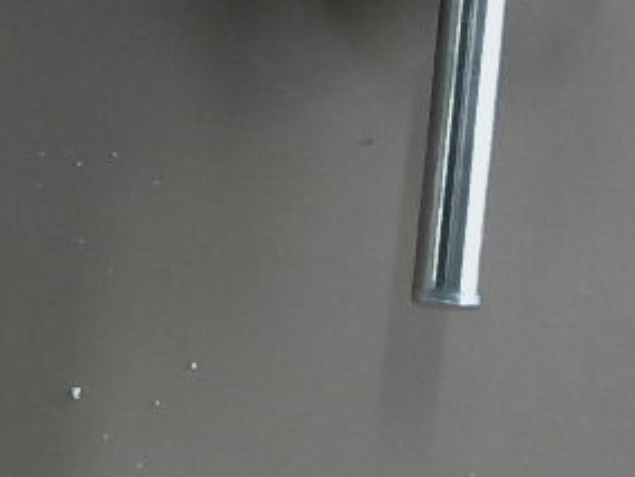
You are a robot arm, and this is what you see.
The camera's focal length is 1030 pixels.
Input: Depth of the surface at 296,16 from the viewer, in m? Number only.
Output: 0.330
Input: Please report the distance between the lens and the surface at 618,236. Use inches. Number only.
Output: 13.2
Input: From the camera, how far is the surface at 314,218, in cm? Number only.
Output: 32.9
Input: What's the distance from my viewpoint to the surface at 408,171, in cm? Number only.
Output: 33.1
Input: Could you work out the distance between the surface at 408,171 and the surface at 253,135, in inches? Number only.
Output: 2.0
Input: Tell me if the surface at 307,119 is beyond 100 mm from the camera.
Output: yes
